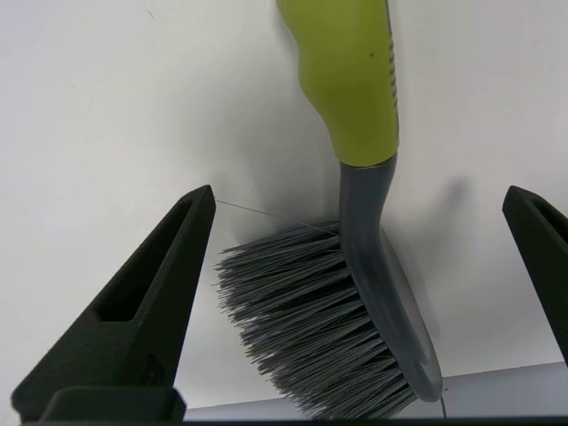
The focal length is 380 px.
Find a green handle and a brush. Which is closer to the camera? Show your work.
Green handle: at (339, 27), depth ≈ 9.4 cm
Brush: at (318, 300), depth ≈ 15.8 cm
Depths: 9.4 < 15.8
Closer to the camera: green handle
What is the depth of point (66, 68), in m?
0.131
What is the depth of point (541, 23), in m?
0.118
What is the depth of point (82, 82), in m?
0.134
